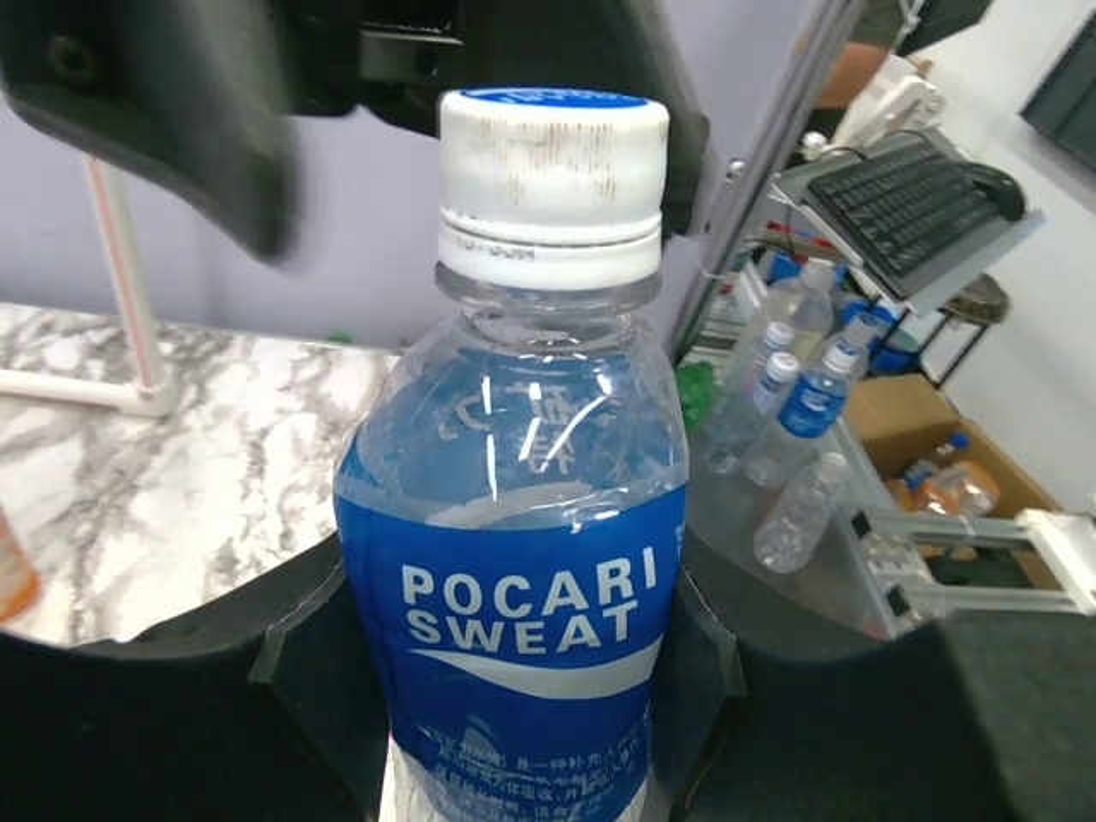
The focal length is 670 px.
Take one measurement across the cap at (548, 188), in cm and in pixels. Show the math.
Actual span ~ 2.8 cm
Opposite edges: (445, 187), (662, 190)
Span in the image = sqrt((662 - 445)**2 + (190 - 187)**2) = 217 px
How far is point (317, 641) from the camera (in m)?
0.082
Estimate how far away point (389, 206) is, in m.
0.791
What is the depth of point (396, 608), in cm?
9.3
